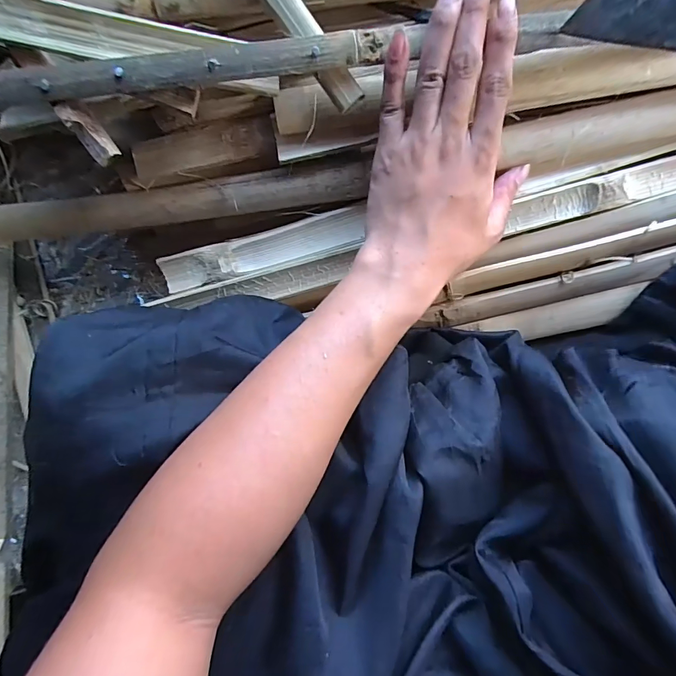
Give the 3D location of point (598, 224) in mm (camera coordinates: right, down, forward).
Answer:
(209, -91, 318)

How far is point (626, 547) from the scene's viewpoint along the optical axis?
0.787ft

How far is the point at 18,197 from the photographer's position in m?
0.396

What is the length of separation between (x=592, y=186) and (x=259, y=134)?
0.838 feet

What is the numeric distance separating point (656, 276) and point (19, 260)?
0.592 metres

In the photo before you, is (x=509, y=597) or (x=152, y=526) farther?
(x=509, y=597)

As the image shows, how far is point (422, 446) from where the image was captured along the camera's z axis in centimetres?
29.0

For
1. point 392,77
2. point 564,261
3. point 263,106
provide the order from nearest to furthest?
point 392,77
point 263,106
point 564,261

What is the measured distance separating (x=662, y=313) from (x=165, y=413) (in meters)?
0.393

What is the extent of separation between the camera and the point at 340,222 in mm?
324

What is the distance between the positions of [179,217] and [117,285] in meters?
0.133

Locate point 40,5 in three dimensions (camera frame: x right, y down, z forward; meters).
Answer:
(-0.176, -0.196, 0.235)

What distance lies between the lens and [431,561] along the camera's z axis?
12.70 inches

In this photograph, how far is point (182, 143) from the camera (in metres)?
0.306

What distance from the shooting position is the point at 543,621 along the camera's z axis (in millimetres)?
283

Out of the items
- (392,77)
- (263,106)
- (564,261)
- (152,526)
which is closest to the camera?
(152,526)

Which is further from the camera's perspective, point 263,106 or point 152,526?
point 263,106

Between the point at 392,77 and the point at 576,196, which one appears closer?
the point at 392,77

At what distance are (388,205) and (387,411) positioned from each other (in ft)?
0.465

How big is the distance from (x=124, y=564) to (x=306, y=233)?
0.253 m

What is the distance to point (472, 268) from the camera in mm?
332

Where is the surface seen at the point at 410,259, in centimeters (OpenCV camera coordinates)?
(4.6, -5.0, 25.2)

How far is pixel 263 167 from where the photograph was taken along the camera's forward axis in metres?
0.309
